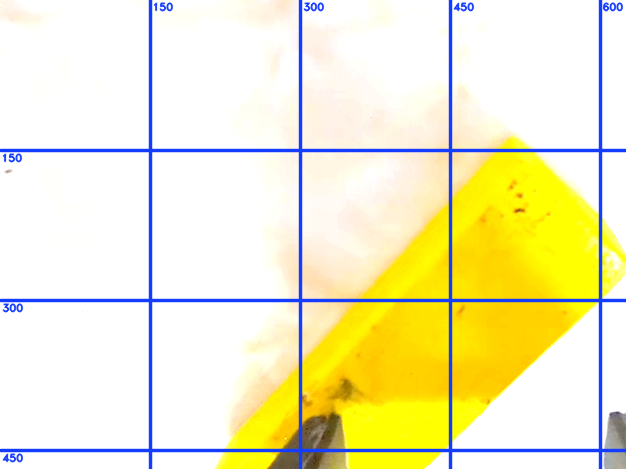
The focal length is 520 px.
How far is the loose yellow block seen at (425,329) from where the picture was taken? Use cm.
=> about 9.3 cm
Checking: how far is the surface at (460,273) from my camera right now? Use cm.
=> about 8.6 cm
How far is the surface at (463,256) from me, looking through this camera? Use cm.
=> about 8.5 cm
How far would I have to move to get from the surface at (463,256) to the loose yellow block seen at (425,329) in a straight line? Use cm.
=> about 1.5 cm
